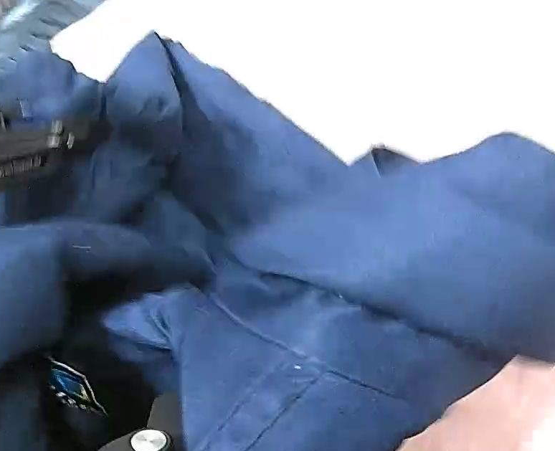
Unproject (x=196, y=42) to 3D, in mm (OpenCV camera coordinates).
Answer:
(-69, -162, 362)

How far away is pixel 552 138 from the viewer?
0.183 metres

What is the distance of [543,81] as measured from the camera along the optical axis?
0.620 ft

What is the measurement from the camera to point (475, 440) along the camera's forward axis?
17.9 centimetres

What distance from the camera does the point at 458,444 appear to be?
0.600 ft

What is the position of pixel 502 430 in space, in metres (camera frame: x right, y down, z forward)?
(0.109, 0.094, 0.173)

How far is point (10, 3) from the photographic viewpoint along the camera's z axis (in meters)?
0.879

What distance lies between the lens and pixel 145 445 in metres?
0.075

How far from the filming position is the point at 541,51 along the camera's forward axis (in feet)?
0.624

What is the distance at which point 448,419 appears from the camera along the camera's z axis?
0.189 m

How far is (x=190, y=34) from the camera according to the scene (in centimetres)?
37.1
